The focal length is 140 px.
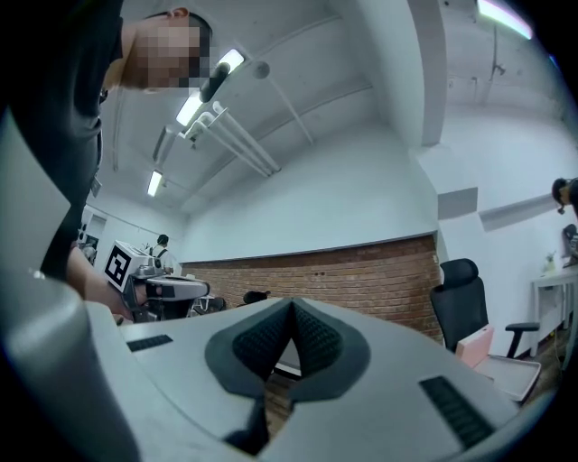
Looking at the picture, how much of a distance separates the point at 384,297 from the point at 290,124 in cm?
233.1

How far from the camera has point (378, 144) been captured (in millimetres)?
1293

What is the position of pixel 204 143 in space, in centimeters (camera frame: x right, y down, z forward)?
(-145.4, -147.7, 182.5)

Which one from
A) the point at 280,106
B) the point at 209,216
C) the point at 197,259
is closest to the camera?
the point at 280,106

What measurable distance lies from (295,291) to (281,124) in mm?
2189

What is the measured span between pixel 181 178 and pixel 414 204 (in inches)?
157.81

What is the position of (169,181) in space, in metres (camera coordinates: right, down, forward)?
(-2.889, -1.166, 2.489)

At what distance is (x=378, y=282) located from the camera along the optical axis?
3.363 feet

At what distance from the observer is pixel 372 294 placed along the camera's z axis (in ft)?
3.35

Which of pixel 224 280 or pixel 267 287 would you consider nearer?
pixel 267 287

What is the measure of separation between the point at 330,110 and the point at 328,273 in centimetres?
204.7

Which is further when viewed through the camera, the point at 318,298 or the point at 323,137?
the point at 323,137

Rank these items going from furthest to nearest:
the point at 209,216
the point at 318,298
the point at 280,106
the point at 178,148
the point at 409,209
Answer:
the point at 209,216, the point at 178,148, the point at 280,106, the point at 318,298, the point at 409,209

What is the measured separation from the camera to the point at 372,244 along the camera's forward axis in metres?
1.16

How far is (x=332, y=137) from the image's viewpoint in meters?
1.71

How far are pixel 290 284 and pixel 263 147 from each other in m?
2.10

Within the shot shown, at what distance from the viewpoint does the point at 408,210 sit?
0.96m

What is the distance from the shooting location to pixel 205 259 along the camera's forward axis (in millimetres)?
2445

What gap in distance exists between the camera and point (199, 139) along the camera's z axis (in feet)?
5.27

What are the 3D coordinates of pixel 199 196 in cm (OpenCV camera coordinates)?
(-242.8, -91.5, 313.9)

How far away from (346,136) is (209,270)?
3318mm

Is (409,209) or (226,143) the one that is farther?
(226,143)

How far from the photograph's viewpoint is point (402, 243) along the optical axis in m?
1.02
